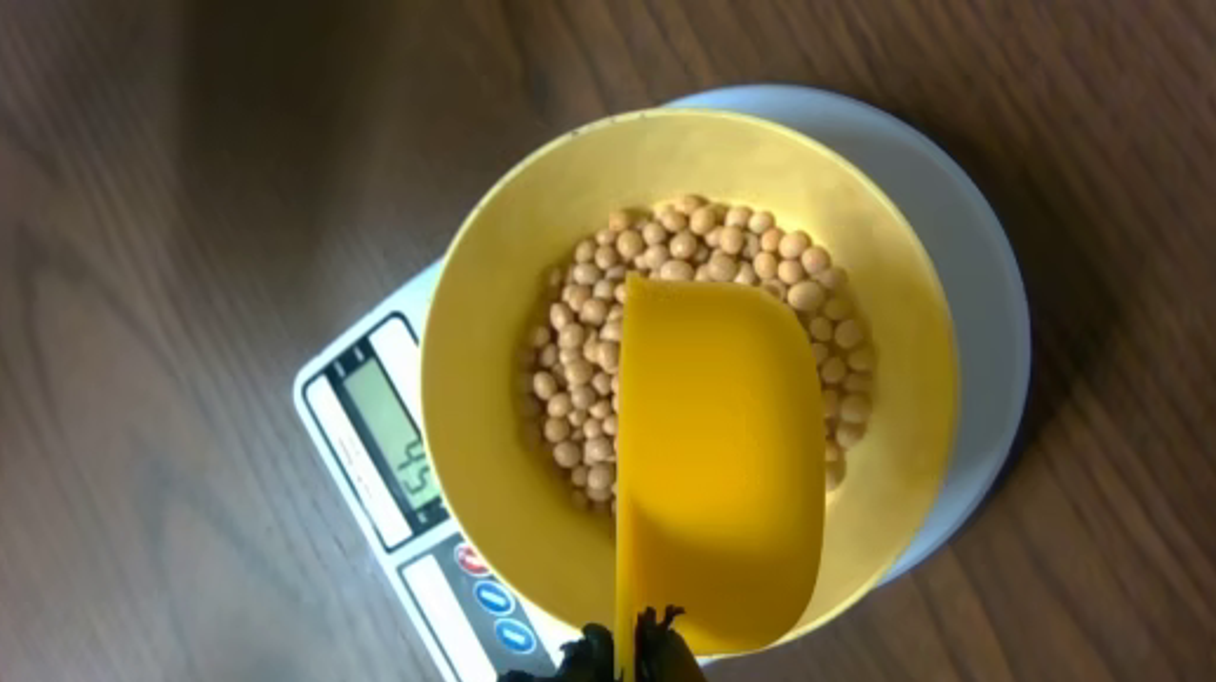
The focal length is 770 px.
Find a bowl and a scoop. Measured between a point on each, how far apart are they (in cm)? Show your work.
Bowl: at (643, 156), depth ~ 17.3 cm
Scoop: at (720, 408), depth ~ 11.3 cm
Difference across the image ~ 5.9 cm
Depth difference = 17.3 - 11.3 = 6.0 cm
Distance = sqrt(difference across the image**2 + depth difference**2) = sqrt(5.9**2 + 6.0**2) = 8.4 cm
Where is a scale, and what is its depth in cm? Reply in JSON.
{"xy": [485, 633], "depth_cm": 25.8}
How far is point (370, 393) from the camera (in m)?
0.26
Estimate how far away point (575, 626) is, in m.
0.17
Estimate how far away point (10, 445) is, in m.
0.34
